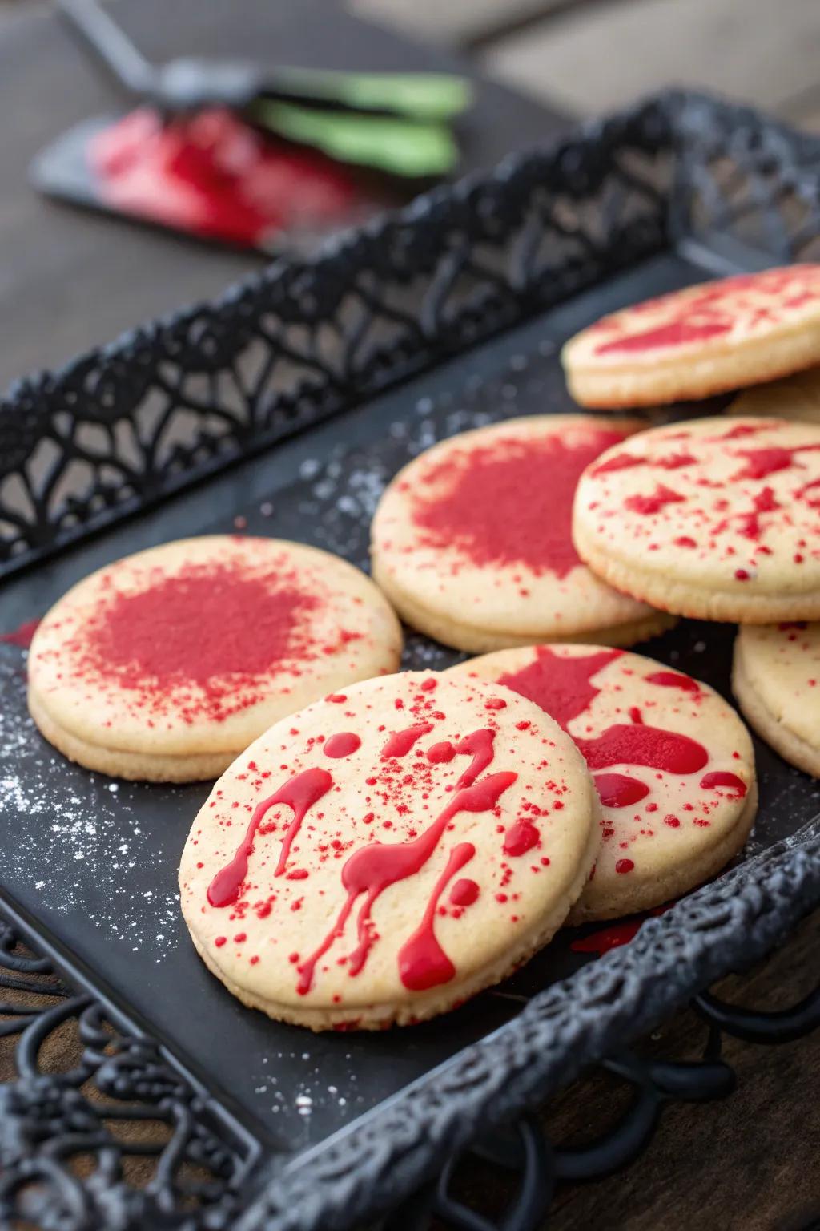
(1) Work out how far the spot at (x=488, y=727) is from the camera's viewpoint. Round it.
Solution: 40 cm
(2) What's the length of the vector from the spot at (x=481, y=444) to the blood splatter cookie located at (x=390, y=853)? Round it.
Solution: 15 cm
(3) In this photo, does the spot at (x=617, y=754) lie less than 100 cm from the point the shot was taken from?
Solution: yes
